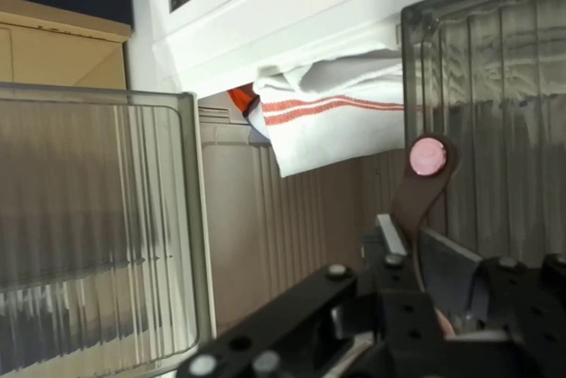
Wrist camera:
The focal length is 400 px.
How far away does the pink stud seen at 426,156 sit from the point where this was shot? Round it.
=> 16cm
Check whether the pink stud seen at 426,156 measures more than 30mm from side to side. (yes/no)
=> No
